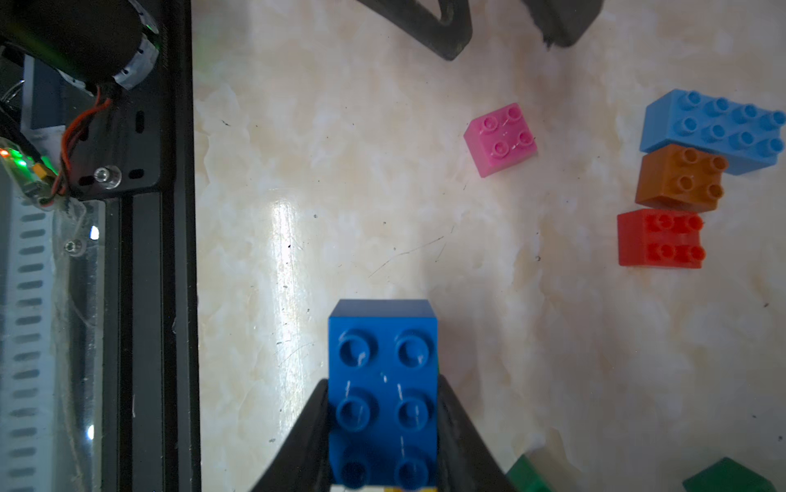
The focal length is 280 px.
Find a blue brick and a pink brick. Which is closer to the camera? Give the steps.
Blue brick: at (380, 333), depth ≈ 8.1 cm
Pink brick: at (498, 135), depth ≈ 17.7 cm
Compare the depths: 8.1 < 17.7
Closer to the camera: blue brick
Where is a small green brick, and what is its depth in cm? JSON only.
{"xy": [522, 475], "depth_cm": 15.5}
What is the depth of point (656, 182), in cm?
17.0
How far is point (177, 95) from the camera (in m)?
0.21
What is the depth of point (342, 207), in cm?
19.1
